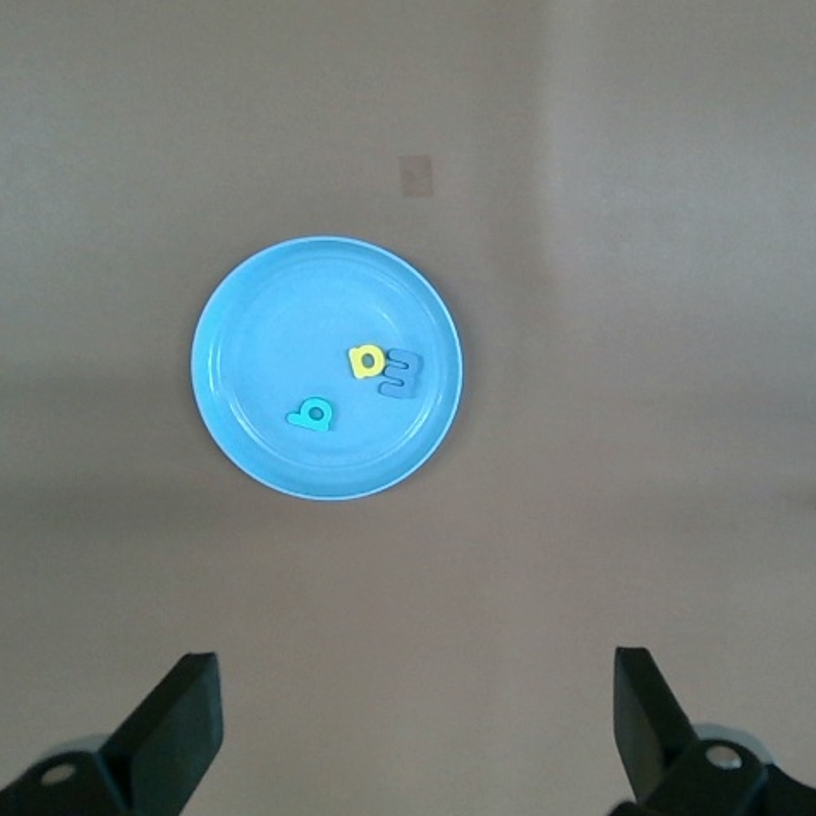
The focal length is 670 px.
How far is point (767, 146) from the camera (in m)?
0.52
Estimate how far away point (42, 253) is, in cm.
48.0
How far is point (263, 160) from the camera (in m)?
0.48
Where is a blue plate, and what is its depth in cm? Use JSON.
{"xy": [325, 421], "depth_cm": 51.7}
